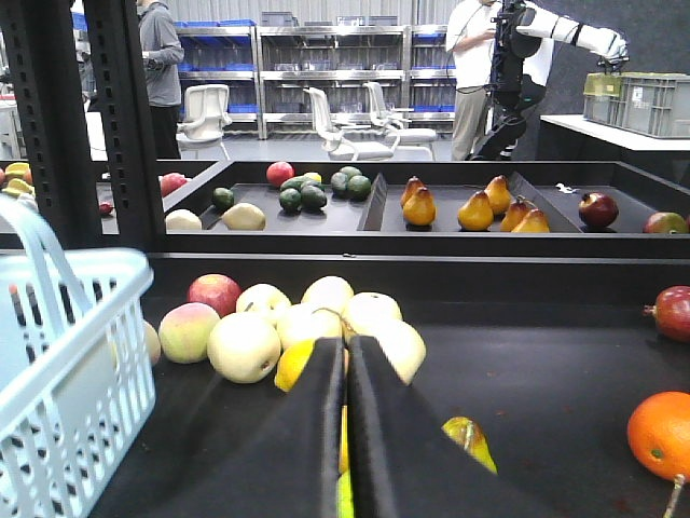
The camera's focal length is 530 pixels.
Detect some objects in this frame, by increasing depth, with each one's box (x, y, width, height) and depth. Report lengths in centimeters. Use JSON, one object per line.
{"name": "white plastic basket", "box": [0, 194, 155, 324], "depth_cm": 39.0}
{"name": "orange fruit", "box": [627, 392, 63, 88], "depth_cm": 47.4}
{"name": "red apple", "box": [188, 274, 55, 43], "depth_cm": 75.5}
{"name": "yellow pear", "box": [511, 208, 39, 25], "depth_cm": 102.0}
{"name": "yellow pear", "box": [500, 196, 33, 36], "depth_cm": 108.1}
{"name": "red apple", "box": [579, 192, 40, 37], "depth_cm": 115.9}
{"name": "yellow pear", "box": [457, 191, 37, 40], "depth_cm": 117.0}
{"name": "yellow pear", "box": [403, 187, 34, 39], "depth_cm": 119.7}
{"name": "yellow pear", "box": [484, 175, 28, 41], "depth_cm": 127.2}
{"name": "yellow pear", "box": [400, 176, 26, 31], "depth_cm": 127.5}
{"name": "red apple", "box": [161, 173, 28, 23], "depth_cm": 142.0}
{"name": "red apple", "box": [266, 161, 29, 27], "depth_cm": 155.9}
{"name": "gray plastic crate", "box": [584, 73, 106, 66], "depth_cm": 209.1}

